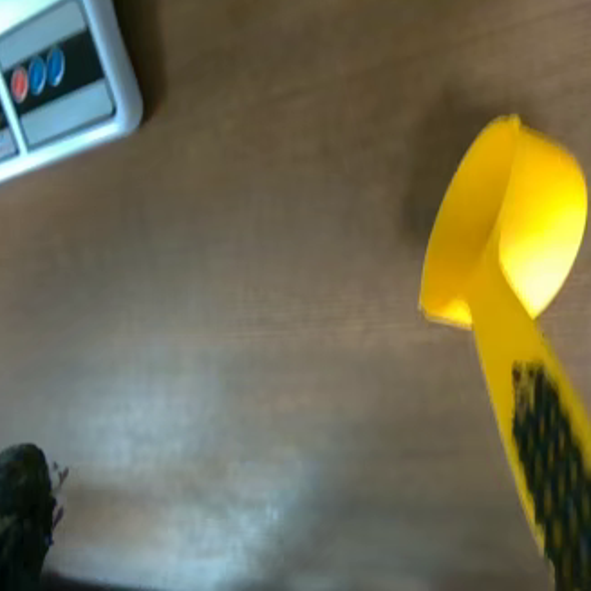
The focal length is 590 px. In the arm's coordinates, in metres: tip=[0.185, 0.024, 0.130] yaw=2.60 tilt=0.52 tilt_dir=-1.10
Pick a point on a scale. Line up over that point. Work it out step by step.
Scale: at (9, 47)
Where the gripper would land: (501, 304)
Gap right in the image ≈ -0.238 m
Gap up in the image ≈ 0.108 m
Image right, in the arm's axes = (cos(yaw), sin(yaw)) = (cos(2.60), sin(2.60)) = (-0.857, 0.516)
Image up, in the arm's axes = (-sin(yaw), cos(yaw)) = (-0.516, -0.857)
Move = gap right * image right + gap up * image up = -0.238 * (-0.857, 0.516) + 0.108 * (-0.516, -0.857) = (0.148, -0.215) m
Target = tip + move = (0.185, 0.024) + (0.148, -0.215) = (0.333, -0.191) m
Length of the move = sqrt(0.148^2 + (-0.215)^2) = 0.261 m
Lined up before moving (within 0.02 m)? 0.261 >= 0.02, so no
